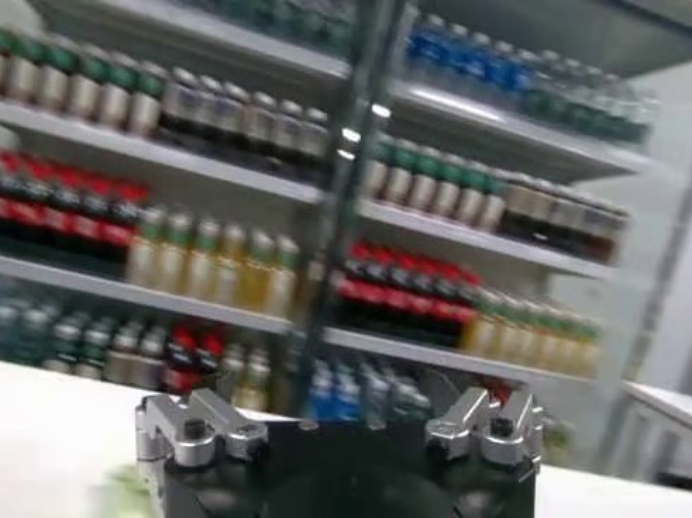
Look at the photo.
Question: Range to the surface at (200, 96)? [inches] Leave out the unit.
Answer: 45.4

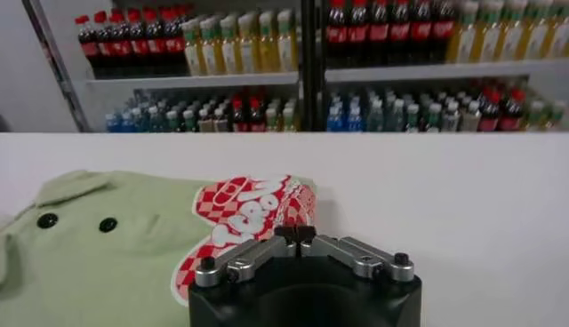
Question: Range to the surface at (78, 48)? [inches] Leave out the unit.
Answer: 47.1

